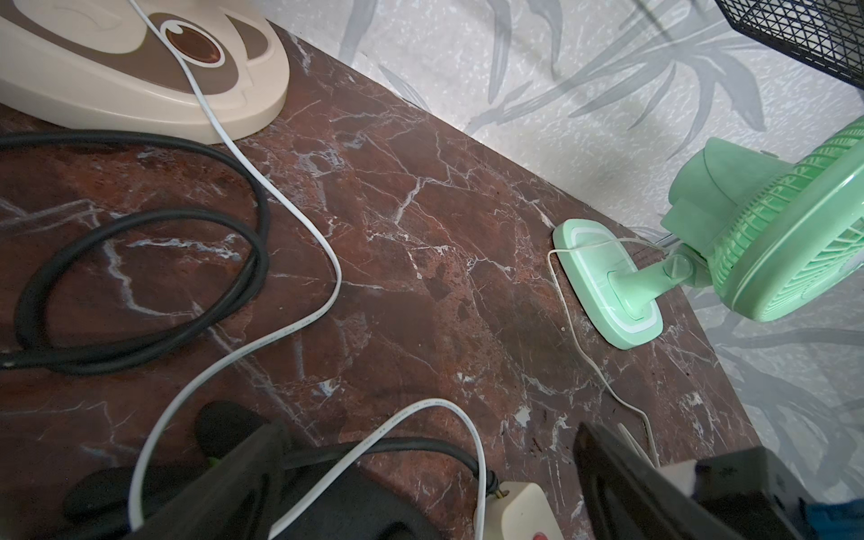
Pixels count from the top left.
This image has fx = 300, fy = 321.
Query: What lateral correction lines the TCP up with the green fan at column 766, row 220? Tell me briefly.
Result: It's 29.2cm right.
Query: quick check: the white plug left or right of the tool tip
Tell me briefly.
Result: I'm going with right.
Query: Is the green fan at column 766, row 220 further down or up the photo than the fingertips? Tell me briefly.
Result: The green fan at column 766, row 220 is further up in the photo.
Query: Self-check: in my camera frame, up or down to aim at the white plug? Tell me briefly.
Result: Down, in the camera frame.
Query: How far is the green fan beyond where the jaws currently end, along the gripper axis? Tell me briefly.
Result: Approximately 18.9cm.
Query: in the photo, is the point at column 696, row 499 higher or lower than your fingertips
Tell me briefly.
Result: In the photo, the point at column 696, row 499 appears lower than the fingertips.
